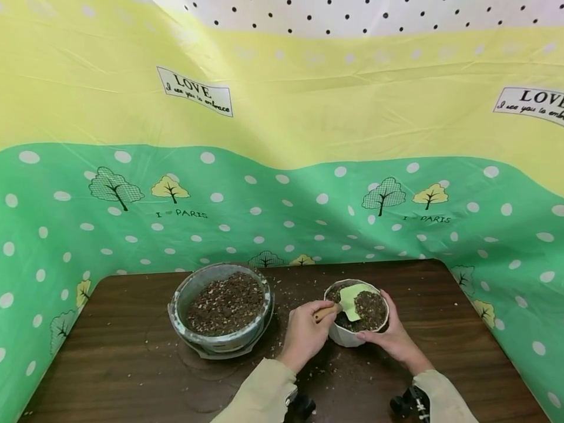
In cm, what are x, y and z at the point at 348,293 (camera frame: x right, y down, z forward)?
(14.1, 19.1, 57.1)

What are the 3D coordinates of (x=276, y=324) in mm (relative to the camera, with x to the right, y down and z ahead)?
(-12, 309, 674)

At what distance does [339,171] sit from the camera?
56.7cm

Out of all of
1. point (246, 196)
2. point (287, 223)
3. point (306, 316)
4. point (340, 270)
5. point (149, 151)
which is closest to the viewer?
point (306, 316)

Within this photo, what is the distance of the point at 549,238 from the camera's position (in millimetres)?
486

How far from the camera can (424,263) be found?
32.13 inches

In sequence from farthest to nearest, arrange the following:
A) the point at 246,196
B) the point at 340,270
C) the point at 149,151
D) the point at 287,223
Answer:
the point at 340,270 > the point at 287,223 > the point at 246,196 > the point at 149,151

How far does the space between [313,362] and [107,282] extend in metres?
0.598

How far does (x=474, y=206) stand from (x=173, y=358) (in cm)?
77.0

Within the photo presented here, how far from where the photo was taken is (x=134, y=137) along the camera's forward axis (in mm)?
505

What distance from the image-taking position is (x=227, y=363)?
1.934 feet

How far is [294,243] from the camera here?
0.738 meters

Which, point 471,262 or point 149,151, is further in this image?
point 471,262

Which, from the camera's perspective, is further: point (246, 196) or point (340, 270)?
point (340, 270)

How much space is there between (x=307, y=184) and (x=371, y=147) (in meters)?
0.151

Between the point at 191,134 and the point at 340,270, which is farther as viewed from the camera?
the point at 340,270

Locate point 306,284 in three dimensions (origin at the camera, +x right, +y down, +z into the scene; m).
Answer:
(0.070, 0.225, 0.755)

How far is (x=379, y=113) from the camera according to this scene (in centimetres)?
48.4

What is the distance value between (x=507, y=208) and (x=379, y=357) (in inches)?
17.08

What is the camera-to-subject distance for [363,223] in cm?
64.3

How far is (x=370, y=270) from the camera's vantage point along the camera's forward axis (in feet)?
2.620

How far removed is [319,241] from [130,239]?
1.563 ft

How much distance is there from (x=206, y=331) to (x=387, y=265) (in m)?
0.544
